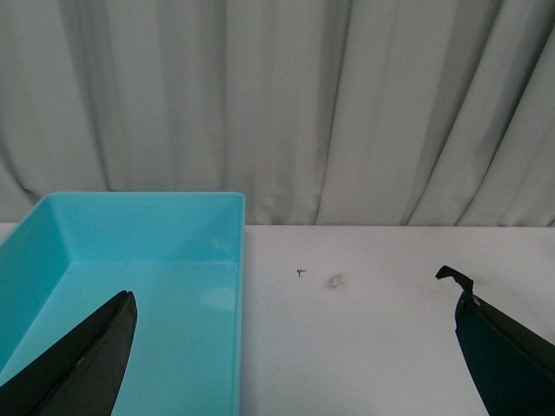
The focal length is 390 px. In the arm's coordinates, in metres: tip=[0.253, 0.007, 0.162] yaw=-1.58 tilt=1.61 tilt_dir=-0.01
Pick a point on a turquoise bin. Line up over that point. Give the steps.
Turquoise bin: at (168, 247)
Going straight down, the gripper lands: below the image
Offset right in the image: about -0.113 m
Offset up in the image: about 0.353 m
Image right, in the arm's axes = (cos(yaw), sin(yaw)) = (cos(-1.58), sin(-1.58)) = (-0.009, -1.000)
Image up, in the arm's axes = (-sin(yaw), cos(yaw)) = (1.000, -0.009)
Move = offset right * image right + offset up * image up = -0.113 * (-0.009, -1.000) + 0.353 * (1.000, -0.009) = (0.354, 0.110) m
Goal = tip + move = (0.253, 0.007) + (0.354, 0.110) = (0.607, 0.117) m
Distance to move = sqrt(0.354^2 + 0.110^2) = 0.371 m
Lined up to begin with (within 0.02 m)? 0.371 >= 0.02, so no
